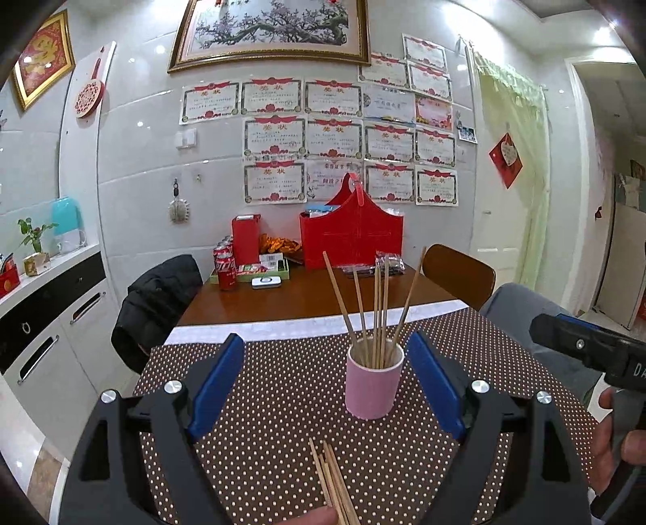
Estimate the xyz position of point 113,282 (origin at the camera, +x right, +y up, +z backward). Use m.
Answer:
(-1.164, -0.065, -0.997)

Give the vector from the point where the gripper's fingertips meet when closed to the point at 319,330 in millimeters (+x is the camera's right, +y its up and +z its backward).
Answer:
(-14, -105, -441)

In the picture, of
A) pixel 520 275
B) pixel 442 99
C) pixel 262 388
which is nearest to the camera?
pixel 262 388

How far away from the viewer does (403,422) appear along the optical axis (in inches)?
12.63

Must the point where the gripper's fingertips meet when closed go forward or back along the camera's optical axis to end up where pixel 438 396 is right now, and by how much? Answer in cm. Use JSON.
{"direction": "back", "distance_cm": 5.2}

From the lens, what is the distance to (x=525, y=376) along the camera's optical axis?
35.6 cm

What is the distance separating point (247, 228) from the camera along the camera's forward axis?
3.059 feet

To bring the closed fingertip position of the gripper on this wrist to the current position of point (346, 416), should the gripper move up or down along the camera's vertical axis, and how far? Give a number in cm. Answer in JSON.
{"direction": "down", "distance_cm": 19.4}

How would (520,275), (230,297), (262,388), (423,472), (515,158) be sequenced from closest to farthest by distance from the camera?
(423,472), (262,388), (230,297), (515,158), (520,275)

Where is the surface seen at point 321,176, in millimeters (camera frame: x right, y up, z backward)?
(-17, 420, -1056)

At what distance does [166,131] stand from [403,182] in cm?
117.0

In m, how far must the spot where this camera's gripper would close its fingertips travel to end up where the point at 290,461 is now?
0.264

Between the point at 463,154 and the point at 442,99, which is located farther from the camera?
the point at 463,154

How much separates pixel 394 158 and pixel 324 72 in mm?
545

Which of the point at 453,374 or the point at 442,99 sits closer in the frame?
the point at 453,374

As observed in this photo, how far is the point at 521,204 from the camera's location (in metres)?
1.456

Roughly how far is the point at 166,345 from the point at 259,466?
1.168ft

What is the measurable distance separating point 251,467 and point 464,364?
0.433 m

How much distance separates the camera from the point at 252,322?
0.592 metres

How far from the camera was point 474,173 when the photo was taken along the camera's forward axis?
1.182 m

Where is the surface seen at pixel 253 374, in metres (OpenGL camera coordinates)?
(-0.135, -0.196, -0.424)

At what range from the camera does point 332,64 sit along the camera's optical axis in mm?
871

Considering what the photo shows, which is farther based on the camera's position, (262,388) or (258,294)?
(258,294)

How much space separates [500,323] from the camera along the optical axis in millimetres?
614

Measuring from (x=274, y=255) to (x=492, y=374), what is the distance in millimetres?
848

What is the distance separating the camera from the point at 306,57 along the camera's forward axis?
82.6 centimetres
